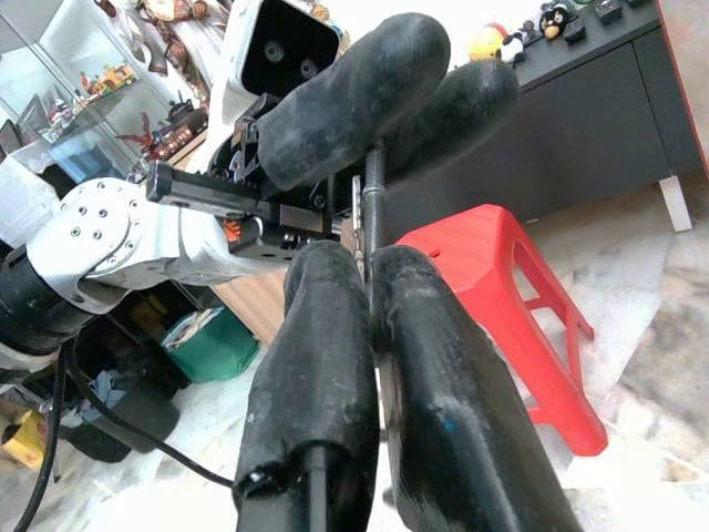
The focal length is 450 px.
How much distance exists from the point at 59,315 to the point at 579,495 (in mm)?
900

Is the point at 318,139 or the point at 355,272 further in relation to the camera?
the point at 318,139

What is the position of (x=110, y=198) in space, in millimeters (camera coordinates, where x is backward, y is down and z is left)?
(-228, -33, 125)

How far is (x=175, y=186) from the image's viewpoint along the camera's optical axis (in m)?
0.139

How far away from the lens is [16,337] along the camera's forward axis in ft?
0.753

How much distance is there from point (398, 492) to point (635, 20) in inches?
40.76

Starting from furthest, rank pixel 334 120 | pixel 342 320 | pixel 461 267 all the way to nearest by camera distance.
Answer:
pixel 461 267 → pixel 334 120 → pixel 342 320

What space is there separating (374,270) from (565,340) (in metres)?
1.002

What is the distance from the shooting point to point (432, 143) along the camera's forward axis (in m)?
0.128

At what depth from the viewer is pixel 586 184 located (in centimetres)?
97.8

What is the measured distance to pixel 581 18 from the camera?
0.985 metres

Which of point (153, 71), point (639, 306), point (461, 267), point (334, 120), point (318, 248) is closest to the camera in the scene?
point (318, 248)

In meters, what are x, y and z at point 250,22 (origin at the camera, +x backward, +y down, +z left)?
(-0.169, -0.092, 0.039)

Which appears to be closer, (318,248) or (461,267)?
(318,248)

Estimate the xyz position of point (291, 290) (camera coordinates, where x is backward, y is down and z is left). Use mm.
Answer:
(-85, 5, 12)

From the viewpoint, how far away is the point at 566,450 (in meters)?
0.859

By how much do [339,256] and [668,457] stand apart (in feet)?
3.055

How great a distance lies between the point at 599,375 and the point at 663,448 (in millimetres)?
172

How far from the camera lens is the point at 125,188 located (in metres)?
0.232

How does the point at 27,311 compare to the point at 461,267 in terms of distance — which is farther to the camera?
the point at 461,267

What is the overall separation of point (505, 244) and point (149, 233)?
671mm

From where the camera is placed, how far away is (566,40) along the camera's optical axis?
3.056 ft

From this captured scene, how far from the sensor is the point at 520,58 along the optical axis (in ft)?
3.479
